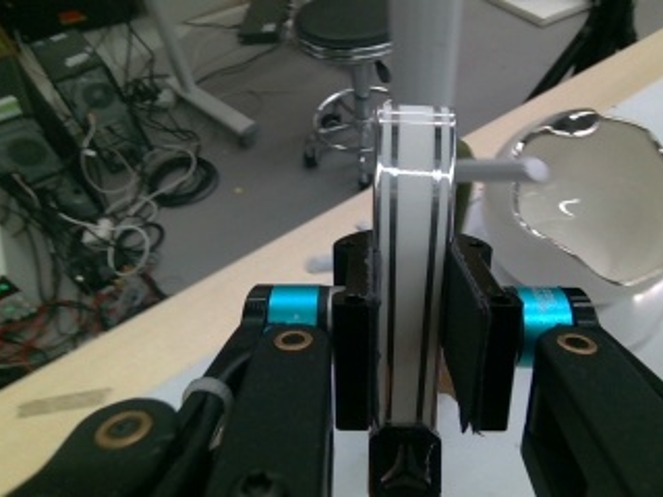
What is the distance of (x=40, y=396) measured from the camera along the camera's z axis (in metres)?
0.350

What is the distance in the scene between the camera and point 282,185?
1389 millimetres

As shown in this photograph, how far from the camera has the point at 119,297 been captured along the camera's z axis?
1194 millimetres

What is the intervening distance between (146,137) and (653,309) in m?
1.540

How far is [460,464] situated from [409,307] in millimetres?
222

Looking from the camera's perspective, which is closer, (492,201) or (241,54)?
(492,201)

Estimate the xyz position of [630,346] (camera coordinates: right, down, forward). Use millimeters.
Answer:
(199, 66, 283)

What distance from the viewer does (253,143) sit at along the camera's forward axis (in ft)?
5.057

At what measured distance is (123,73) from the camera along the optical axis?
186.3cm

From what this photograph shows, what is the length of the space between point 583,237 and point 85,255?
1.273 metres

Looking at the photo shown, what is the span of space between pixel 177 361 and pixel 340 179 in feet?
3.535

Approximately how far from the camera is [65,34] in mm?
1514

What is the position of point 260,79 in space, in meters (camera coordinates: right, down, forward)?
(-0.280, -0.669, 1.795)

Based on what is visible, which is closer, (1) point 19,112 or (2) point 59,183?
(1) point 19,112

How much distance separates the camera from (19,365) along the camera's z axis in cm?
108.0

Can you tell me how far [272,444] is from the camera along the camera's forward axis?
0.166ft

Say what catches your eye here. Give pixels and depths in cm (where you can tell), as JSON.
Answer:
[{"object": "thin grey rod", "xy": [500, 164], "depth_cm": 12.6}, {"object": "clear tube", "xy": [413, 257]}]

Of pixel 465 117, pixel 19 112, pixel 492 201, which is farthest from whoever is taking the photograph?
pixel 465 117
